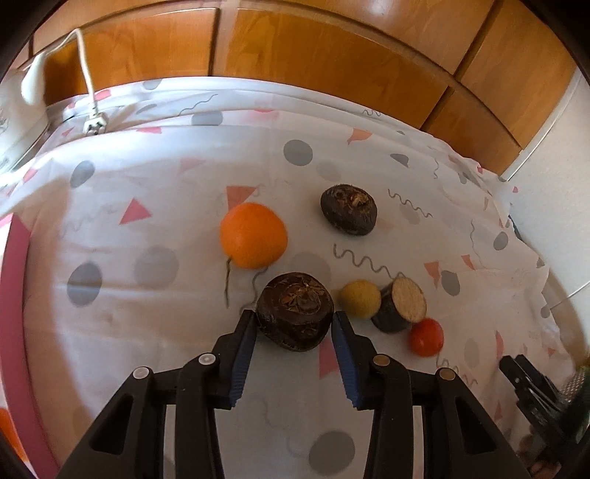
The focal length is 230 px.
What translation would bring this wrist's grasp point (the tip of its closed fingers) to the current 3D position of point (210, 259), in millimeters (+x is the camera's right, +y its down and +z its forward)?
(-52, -33, 5)

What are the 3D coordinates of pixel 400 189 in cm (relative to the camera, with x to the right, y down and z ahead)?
(12.6, -7.9, 23.7)

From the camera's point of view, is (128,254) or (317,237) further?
(317,237)

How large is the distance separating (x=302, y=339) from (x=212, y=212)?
4.20 inches

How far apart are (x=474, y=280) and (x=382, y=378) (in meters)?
0.224

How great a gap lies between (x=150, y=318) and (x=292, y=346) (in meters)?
0.080

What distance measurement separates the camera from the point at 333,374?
0.119m

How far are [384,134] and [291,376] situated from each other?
324 mm

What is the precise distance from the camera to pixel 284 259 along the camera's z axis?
0.152 m

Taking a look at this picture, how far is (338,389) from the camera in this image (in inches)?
4.53

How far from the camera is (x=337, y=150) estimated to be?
0.221m

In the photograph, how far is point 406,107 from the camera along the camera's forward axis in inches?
11.67

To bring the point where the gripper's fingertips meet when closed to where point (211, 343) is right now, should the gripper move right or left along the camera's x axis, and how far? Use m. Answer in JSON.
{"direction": "left", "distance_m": 0.044}

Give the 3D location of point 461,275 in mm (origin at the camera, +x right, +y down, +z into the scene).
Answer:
(183, 20, 197)

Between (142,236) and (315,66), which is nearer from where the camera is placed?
(142,236)

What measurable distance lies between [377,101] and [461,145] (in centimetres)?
24.2

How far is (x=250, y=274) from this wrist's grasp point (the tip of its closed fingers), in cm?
3.6

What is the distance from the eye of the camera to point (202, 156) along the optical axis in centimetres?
17.6

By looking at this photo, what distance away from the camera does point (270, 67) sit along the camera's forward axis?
235mm

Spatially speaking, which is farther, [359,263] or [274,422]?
[359,263]

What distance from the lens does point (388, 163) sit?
23.6cm

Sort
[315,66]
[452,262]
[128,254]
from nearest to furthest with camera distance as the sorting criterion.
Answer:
[128,254]
[452,262]
[315,66]

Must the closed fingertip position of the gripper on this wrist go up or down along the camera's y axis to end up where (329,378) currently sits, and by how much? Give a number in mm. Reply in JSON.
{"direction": "down", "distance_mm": 36}

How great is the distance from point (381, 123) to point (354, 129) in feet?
0.468

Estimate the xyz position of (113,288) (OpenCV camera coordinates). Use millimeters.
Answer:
(-109, 19, 105)

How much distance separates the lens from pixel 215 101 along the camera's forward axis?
0.217 metres

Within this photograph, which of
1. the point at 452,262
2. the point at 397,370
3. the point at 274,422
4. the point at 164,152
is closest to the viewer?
the point at 397,370
